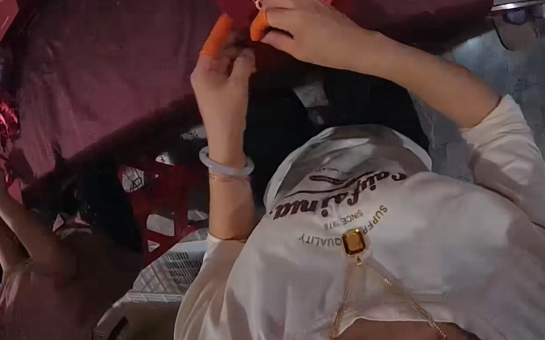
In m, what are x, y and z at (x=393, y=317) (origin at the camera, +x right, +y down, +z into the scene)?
(0.081, 0.105, 0.158)

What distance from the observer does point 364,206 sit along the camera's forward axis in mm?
245

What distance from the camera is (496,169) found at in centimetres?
20.9

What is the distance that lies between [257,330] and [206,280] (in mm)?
131

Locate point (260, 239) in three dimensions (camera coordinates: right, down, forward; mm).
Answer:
(-12, 66, 259)

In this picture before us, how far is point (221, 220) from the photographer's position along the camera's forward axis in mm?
353

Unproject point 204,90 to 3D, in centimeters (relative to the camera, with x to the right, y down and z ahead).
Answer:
(-7.1, -8.1, 26.9)

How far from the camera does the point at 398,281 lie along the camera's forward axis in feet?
0.598

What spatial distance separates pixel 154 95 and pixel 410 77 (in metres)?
0.336

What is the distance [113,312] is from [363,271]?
80.5cm

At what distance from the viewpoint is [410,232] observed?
0.208 m

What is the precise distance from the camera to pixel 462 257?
0.552 ft

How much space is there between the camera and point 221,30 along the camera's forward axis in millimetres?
276

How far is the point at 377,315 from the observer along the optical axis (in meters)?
0.165

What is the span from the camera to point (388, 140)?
16.95 inches
